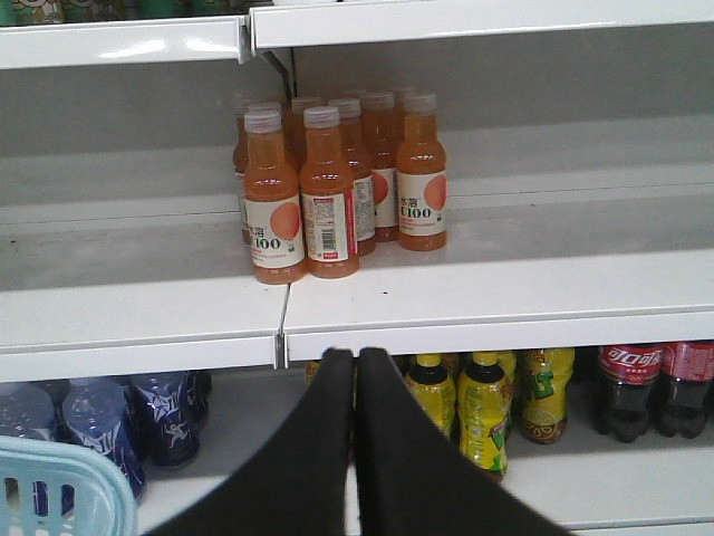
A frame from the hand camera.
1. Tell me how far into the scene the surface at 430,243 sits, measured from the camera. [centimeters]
72.5cm or so.
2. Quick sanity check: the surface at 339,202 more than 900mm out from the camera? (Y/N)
N
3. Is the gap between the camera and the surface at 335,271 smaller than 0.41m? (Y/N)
N
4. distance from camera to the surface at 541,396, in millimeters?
Roughly 771mm.
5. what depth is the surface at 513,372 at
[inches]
Looks like 28.7in.
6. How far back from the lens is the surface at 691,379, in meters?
The depth is 0.753m.
